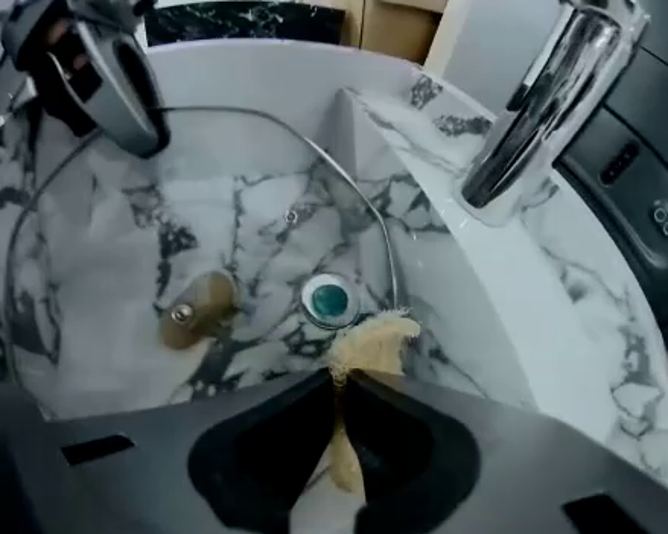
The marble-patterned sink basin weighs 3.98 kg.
> Which is the more faraway one, point 317,66 or the marbled sink at 501,306?
Point 317,66.
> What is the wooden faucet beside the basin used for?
The faucet is shiny metal, not wooden.
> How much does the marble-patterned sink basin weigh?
The marble-patterned sink basin weighs 3.98 kg.
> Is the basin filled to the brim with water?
No, the basin is not filled to the brim.
> Give me the depth of point 505,262.
Approx. 4.5in.
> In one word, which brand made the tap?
Unknown
